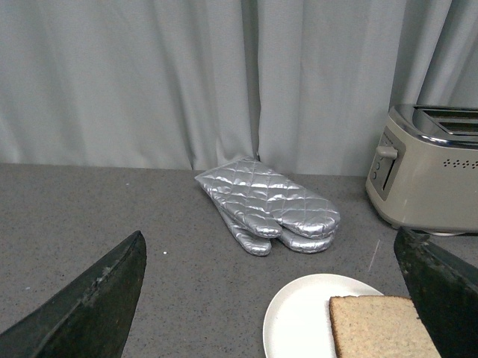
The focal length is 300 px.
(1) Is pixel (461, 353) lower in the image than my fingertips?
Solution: Yep
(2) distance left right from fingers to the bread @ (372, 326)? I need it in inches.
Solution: Right: 6.0 in
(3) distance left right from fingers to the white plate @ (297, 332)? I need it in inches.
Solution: Right: 2.5 in
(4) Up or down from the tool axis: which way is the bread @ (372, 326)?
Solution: Down
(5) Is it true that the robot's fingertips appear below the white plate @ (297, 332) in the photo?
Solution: Nope
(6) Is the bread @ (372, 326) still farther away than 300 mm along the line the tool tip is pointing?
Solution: Nope
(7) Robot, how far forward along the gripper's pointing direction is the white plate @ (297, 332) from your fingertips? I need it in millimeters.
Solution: Approximately 147 mm
